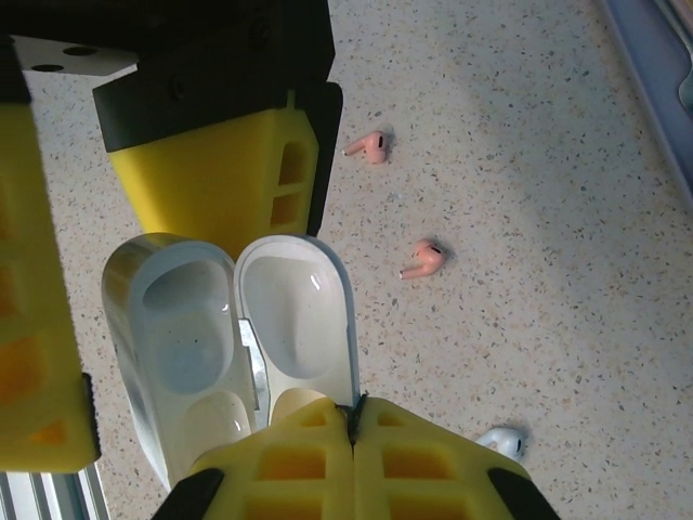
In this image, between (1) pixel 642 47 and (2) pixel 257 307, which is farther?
(1) pixel 642 47

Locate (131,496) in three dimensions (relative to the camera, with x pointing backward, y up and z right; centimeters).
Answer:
(-30.7, -17.0, -15.8)

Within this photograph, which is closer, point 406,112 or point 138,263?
point 138,263

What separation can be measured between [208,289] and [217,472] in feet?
0.11

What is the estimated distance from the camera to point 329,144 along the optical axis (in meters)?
0.10

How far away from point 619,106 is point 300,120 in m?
0.27

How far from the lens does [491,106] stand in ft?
0.96

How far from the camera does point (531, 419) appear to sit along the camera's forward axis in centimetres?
26.3

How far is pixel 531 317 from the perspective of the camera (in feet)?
0.89

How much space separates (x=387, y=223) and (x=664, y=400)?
201 millimetres

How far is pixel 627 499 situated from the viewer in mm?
248

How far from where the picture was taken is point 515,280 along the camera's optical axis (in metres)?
0.28

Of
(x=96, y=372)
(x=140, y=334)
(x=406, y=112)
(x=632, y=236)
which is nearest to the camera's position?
(x=140, y=334)

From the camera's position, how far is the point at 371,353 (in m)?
0.29

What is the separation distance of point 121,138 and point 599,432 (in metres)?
0.29

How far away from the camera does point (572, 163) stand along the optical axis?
277mm

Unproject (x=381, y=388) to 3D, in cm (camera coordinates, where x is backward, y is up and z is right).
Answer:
(-28.3, -8.3, 2.2)

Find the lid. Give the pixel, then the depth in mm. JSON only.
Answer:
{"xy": [292, 314], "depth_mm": 79}
